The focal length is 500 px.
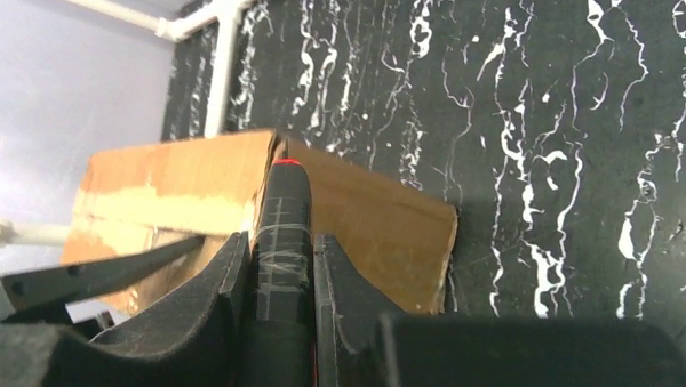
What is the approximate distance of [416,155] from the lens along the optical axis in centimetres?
47.2

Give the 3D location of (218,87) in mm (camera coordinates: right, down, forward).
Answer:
(-182, -155, 708)

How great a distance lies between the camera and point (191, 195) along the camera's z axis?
1.091ft

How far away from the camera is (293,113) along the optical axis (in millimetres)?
613

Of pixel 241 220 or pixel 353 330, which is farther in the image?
pixel 241 220

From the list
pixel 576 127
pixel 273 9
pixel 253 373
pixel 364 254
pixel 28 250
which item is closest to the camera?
pixel 253 373

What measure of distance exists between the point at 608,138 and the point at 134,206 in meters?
0.36

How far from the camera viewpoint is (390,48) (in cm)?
51.5

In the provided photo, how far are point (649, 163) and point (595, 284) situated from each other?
8.8 centimetres

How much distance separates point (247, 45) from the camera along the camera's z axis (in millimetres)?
712

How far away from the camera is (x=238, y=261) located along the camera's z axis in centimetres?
11.8

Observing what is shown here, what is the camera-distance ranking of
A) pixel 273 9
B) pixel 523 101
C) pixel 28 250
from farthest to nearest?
pixel 28 250, pixel 273 9, pixel 523 101

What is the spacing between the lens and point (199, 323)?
3.13 inches

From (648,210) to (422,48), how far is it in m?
0.25

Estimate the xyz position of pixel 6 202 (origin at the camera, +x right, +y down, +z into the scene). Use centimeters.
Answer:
(-54.1, 1.5, 75.4)

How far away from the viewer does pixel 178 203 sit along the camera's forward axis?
0.34 meters

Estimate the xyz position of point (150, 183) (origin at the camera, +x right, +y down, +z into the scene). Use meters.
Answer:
(-0.151, -0.008, 0.377)

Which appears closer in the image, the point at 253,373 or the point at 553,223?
the point at 253,373

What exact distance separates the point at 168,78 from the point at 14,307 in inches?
28.29

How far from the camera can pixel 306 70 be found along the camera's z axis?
606 mm

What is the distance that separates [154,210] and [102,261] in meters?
0.08

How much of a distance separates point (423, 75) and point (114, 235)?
314mm

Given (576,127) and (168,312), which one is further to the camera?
(576,127)
